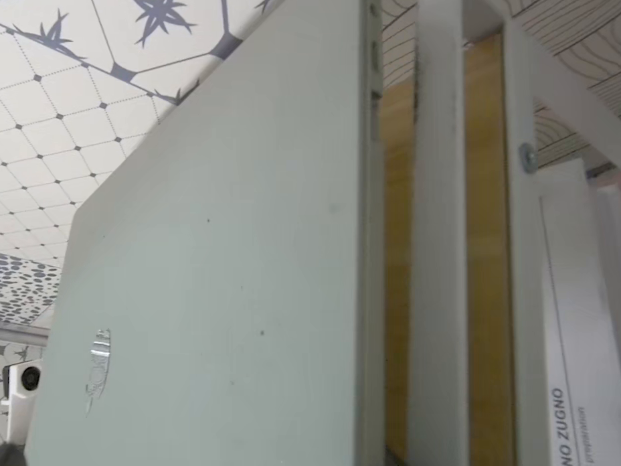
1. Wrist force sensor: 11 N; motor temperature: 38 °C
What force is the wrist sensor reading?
The wrist force sensor reads 11 N.
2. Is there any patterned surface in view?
Yes, there is.
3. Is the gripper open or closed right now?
The gripper's jaws can't be made out in this photo, so I can't tell.
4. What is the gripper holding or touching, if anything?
I can't tell from this photo, because no gripper fingers are clearly visible.
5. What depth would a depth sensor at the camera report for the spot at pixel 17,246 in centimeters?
That's 54.8 cm.
